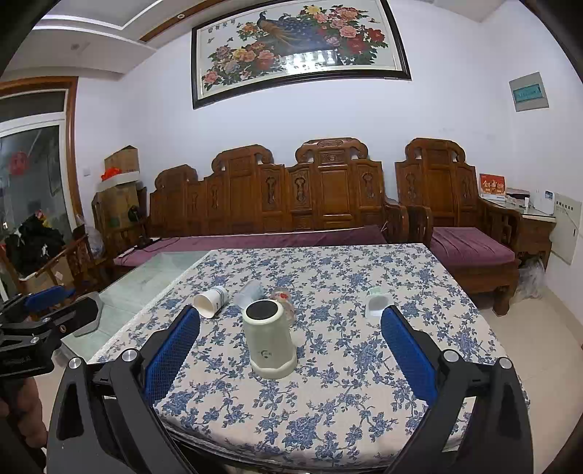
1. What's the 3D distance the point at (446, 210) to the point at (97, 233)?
2.90 m
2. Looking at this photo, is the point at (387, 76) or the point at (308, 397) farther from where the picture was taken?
the point at (387, 76)
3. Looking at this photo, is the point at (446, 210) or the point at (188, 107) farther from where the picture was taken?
the point at (188, 107)
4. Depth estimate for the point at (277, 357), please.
0.35 m
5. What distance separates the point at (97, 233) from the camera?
1.47 m
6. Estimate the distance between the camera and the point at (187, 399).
0.31 m
